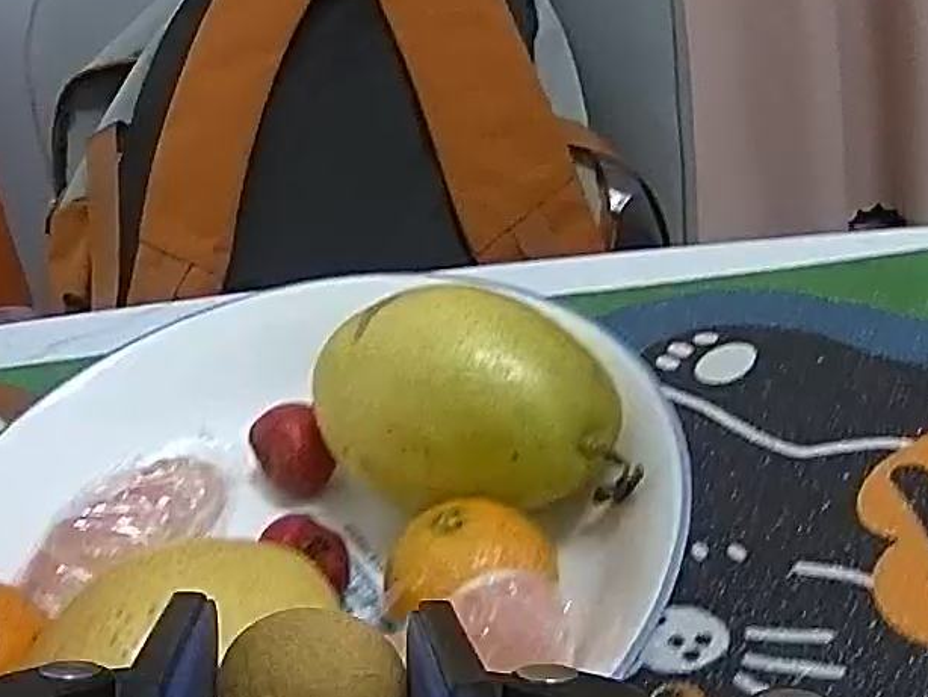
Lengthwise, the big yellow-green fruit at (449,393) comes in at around 3 in.
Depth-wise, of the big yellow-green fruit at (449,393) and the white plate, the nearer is the big yellow-green fruit.
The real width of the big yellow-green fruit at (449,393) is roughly 2 in.
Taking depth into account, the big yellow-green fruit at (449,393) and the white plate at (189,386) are 4 in apart.
